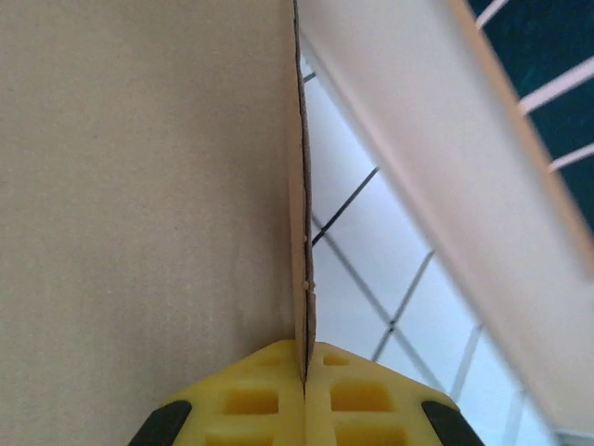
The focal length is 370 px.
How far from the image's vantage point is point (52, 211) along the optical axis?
160 mm

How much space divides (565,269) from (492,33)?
0.22 m

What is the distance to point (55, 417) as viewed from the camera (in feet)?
0.47

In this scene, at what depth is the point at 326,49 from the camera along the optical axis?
0.33 metres

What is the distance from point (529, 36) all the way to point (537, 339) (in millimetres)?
314

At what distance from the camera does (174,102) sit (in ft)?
0.61

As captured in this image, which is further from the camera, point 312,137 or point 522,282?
point 522,282

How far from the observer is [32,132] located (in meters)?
0.17

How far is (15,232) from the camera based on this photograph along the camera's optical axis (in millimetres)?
154

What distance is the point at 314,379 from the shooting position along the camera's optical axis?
7.0 cm

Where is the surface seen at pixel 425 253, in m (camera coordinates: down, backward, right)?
(0.025, -0.351, 0.124)

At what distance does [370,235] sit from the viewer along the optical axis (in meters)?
0.31

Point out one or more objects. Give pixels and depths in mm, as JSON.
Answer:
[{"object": "upright panel", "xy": [140, 185], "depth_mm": 172}]

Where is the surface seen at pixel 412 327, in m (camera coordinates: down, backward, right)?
(0.087, -0.315, 0.100)

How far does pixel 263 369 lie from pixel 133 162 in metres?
0.14

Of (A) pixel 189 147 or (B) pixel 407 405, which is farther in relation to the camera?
(A) pixel 189 147

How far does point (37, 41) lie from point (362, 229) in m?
0.24

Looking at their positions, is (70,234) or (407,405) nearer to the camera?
(407,405)
